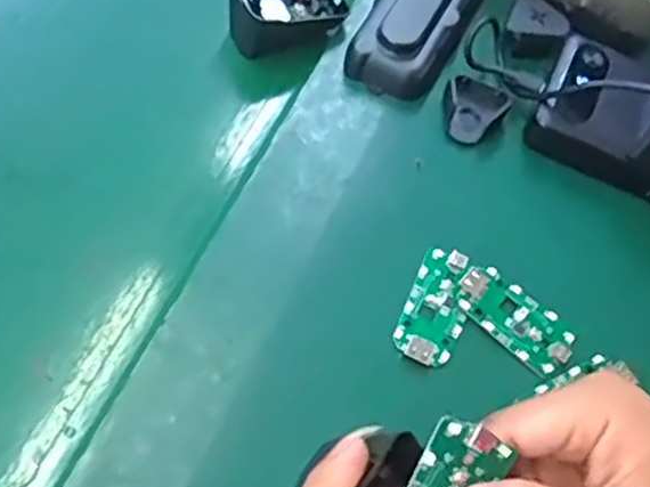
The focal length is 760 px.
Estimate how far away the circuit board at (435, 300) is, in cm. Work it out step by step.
Opposite edges: (459, 252), (415, 363)
Real size ≈ 6.1 cm
Size in the image = √((459 − 415)² + (363 − 252)²) = 119 px
Depth = focal length × real size ÷ size in the image = 760 × 6.1 ÷ 119 = 39.0 cm
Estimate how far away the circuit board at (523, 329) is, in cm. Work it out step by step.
Opposite edges: (464, 275), (569, 364)
Real size ≈ 7.0 cm
Size in the image = √((569 − 464)² + (364 − 275)²) = 138 px
Depth = focal length × real size ÷ size in the image = 760 × 7.0 ÷ 138 = 38.6 cm
